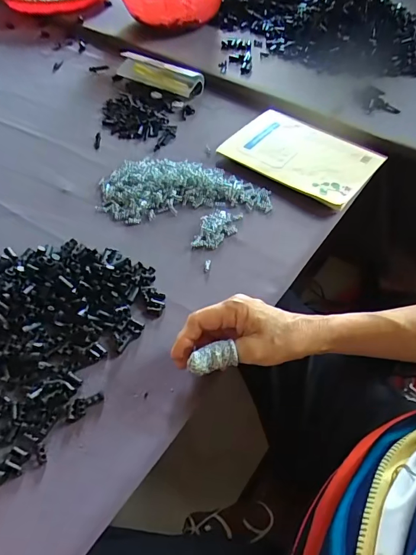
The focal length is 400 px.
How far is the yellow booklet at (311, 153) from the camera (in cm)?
56.9
